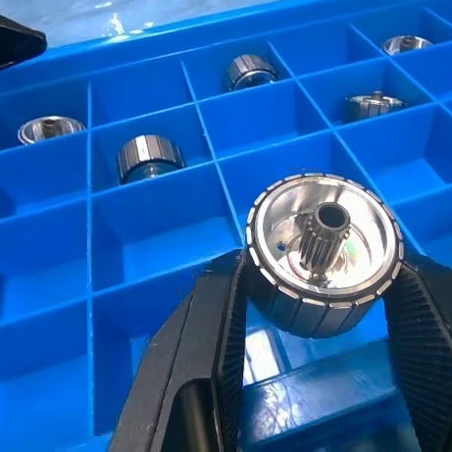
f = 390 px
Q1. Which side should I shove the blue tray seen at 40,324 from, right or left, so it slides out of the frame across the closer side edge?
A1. Right

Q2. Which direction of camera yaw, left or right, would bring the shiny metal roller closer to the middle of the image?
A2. Right

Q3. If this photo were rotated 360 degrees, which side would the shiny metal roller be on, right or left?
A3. Right

